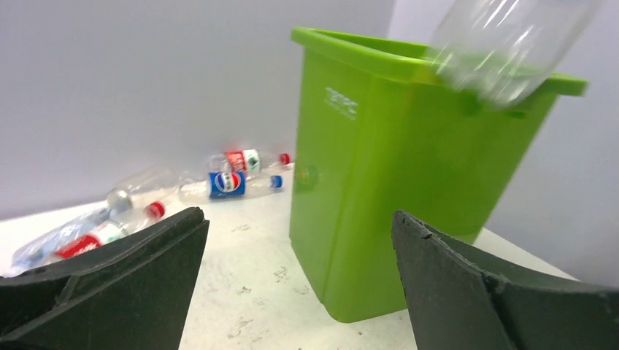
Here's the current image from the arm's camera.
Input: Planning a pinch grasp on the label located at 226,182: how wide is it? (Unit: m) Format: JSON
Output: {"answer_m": 0.072}
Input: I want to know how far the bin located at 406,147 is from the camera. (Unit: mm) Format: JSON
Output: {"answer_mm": 323}
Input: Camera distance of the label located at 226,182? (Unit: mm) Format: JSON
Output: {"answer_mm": 692}
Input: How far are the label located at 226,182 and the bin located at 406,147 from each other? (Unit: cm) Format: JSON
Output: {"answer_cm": 46.4}
